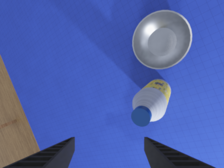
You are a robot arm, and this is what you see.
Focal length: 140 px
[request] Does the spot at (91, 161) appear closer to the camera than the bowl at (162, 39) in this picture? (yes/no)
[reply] no
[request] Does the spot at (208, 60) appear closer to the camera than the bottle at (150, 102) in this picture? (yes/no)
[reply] no
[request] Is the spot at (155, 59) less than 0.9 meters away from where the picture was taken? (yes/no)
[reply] yes
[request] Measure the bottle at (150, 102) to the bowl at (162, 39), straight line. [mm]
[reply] About 196 millimeters apart.
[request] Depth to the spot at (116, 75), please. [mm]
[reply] 435 millimeters.
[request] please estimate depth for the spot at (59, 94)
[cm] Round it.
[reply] The spot at (59, 94) sits about 56 centimeters away.
